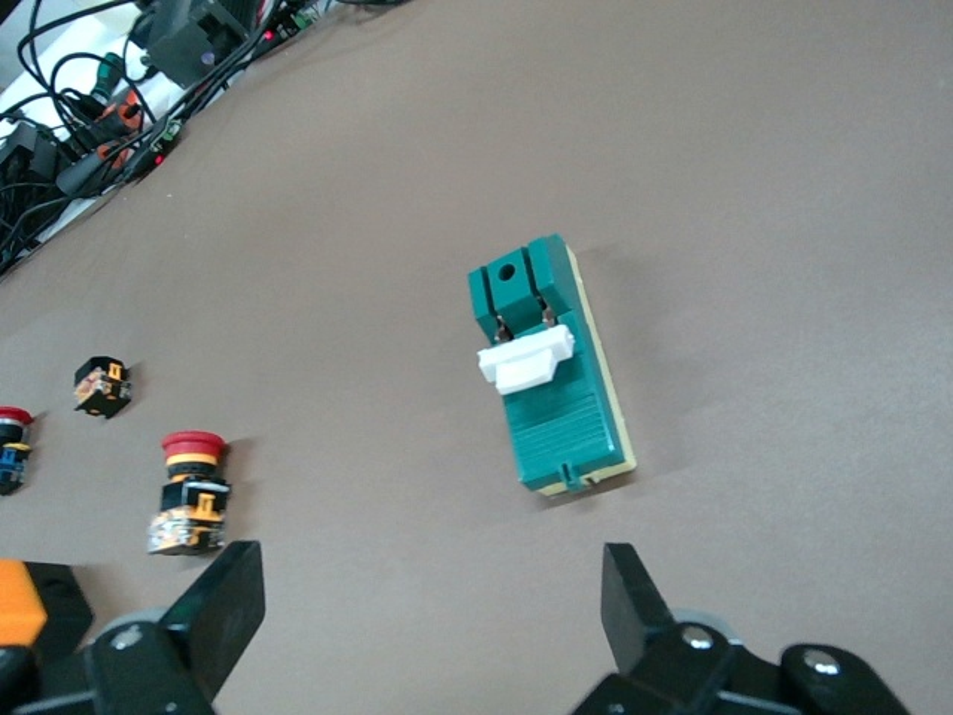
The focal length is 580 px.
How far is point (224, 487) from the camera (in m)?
0.368
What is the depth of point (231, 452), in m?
0.390
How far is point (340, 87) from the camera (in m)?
0.500
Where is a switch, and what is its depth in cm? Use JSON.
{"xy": [548, 364], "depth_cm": 22.5}
